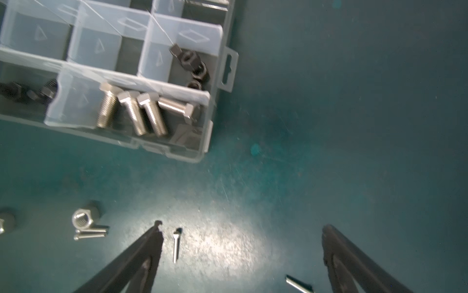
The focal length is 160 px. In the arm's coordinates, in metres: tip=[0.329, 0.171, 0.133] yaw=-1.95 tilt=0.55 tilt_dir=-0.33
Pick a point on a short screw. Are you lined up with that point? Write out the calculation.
Short screw: pixel (187, 110)
Going straight down, the gripper lands at: (241, 190)
Offset right in the image ~ -0.064 m
Offset up in the image ~ 0.092 m
Image right, in the arm's axes = (cos(yaw), sin(yaw)) = (cos(-1.95), sin(-1.95)) = (-0.370, -0.929)
Image up, in the arm's axes = (-sin(yaw), cos(yaw)) = (0.929, -0.370)
Move = offset right * image right + offset up * image up = -0.064 * (-0.370, -0.929) + 0.092 * (0.929, -0.370) = (0.109, 0.025) m
Target = tip + move = (0.329, 0.171) + (0.109, 0.025) = (0.438, 0.196) m
Length of the move = sqrt(0.109**2 + 0.025**2) = 0.112 m
Lined up (within 0.02 m)? 0.112 >= 0.02, so no
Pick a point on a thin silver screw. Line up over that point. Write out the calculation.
Thin silver screw: pixel (127, 97)
Going straight down, the gripper lands at: (241, 190)
Offset right in the image ~ -0.135 m
Offset up in the image ~ 0.108 m
Image right, in the arm's axes = (cos(yaw), sin(yaw)) = (cos(-1.95), sin(-1.95)) = (-0.370, -0.929)
Image up, in the arm's axes = (-sin(yaw), cos(yaw)) = (0.929, -0.370)
Move = offset right * image right + offset up * image up = -0.135 * (-0.370, -0.929) + 0.108 * (0.929, -0.370) = (0.150, 0.085) m
Target = tip + move = (0.329, 0.171) + (0.150, 0.085) = (0.479, 0.256) m
Length of the move = sqrt(0.150**2 + 0.085**2) = 0.172 m
Already lined up (within 0.02 m)? 0.172 >= 0.02, so no
